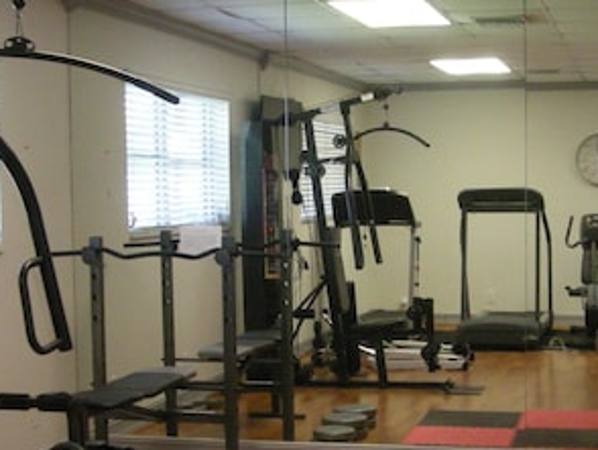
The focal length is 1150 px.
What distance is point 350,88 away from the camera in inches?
243

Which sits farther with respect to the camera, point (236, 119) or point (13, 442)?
point (236, 119)

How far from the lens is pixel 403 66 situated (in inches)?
254

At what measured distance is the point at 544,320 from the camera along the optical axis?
6182 mm

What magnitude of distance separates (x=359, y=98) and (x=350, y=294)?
1.03m

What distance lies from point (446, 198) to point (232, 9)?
1.47m

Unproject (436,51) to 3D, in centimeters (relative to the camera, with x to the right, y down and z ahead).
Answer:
(79, -100, 668)

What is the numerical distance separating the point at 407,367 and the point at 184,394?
1227 millimetres

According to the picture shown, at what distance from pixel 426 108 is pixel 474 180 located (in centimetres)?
53

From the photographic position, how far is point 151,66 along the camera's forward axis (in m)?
6.14

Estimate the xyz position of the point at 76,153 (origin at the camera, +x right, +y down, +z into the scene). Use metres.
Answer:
(-1.11, -0.36, 5.79)

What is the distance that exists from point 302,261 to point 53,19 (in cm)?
171

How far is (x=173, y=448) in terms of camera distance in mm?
5722

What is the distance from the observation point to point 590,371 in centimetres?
636

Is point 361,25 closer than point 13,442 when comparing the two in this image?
No

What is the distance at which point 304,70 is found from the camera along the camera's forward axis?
6177 mm

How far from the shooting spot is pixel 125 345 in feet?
19.4

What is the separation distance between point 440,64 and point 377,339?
1.52 m

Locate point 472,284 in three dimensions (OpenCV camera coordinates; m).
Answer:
(0.91, 0.31, 6.02)

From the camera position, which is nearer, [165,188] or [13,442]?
[13,442]

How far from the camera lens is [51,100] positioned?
5.61 meters
